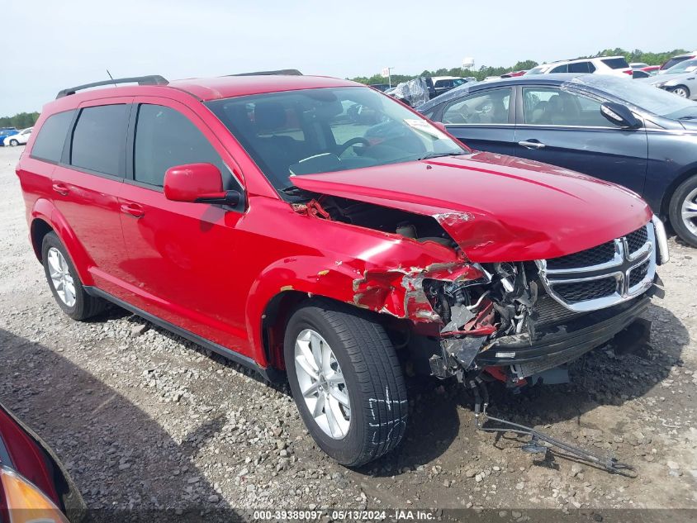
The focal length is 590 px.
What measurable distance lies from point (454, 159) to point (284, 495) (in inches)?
82.4

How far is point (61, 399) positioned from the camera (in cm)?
392

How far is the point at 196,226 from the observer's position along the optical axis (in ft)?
10.9

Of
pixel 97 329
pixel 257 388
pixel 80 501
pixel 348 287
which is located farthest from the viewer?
pixel 97 329

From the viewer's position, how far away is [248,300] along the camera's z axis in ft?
10.2

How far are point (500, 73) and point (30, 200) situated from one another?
45.9 metres

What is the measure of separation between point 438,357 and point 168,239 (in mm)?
1834

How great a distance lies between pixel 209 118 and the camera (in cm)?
335

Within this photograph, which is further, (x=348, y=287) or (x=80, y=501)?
(x=348, y=287)

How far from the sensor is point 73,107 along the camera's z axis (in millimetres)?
4760

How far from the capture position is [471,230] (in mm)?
2494

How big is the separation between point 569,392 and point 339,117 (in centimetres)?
216

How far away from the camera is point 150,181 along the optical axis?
375cm

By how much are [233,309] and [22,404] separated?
1758 mm

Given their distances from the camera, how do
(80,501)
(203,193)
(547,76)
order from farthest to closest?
(547,76), (203,193), (80,501)

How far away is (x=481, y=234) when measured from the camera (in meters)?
2.48

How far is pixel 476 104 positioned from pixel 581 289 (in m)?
4.51

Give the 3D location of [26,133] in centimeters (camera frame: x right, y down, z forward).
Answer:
(-2135, -850, 3930)

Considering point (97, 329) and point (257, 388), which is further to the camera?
point (97, 329)

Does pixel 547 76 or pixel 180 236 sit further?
pixel 547 76

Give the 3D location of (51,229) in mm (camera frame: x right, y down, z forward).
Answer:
(-2592, -281, 5170)

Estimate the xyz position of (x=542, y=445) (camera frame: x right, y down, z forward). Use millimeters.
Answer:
(923, 878, 2825)

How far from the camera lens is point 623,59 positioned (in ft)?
70.1
